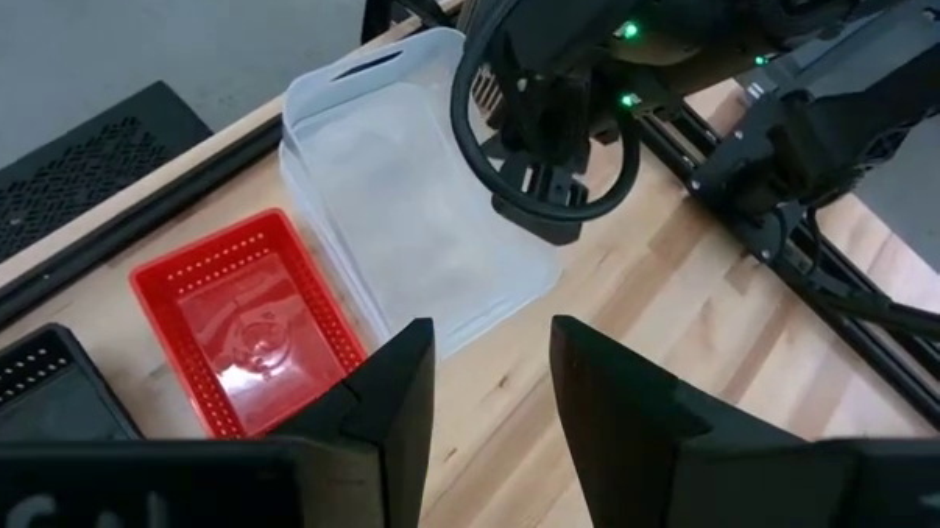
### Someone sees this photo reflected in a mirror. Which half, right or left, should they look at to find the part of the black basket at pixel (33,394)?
Right.

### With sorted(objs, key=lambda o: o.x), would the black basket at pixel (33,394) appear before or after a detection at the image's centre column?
Before.

